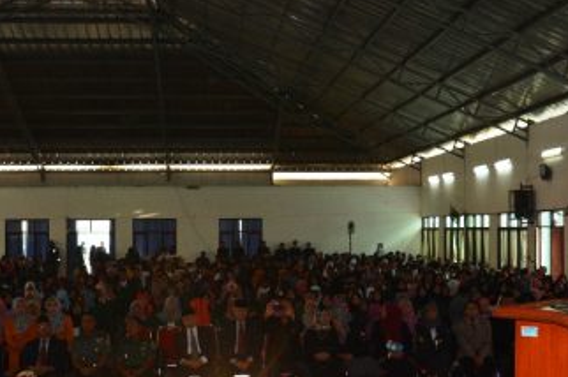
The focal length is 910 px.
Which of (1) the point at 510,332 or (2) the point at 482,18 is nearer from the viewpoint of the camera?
(1) the point at 510,332

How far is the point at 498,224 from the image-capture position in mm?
23101

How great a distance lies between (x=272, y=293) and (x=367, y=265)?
7.23 m

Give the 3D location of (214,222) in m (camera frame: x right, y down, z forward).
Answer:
(-2.51, 1.24, 32.61)

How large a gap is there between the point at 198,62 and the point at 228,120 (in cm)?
303

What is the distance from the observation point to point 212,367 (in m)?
9.61

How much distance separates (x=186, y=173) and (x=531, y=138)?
15.9m

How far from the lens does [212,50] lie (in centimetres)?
2765

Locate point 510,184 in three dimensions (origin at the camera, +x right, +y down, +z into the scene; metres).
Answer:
(5.41, -0.10, 21.61)

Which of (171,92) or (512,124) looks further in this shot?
(171,92)

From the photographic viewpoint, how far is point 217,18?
23.8 metres

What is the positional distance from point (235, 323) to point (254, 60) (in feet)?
55.8

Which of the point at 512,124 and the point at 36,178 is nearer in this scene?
the point at 512,124

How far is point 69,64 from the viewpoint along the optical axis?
27934 mm

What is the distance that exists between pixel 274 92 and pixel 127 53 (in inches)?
189

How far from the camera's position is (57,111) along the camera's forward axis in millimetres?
29899

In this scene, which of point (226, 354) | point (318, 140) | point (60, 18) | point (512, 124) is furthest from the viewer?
point (318, 140)

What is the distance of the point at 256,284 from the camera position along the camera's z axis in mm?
15220

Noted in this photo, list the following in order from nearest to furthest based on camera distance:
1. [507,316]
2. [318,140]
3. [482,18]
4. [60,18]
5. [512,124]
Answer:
[507,316] → [482,18] → [512,124] → [60,18] → [318,140]

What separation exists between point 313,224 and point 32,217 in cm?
1000

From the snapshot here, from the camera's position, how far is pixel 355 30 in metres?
18.5

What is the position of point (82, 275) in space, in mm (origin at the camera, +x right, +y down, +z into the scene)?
(-3460, 1497, 15479)

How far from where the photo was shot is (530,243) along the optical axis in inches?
818
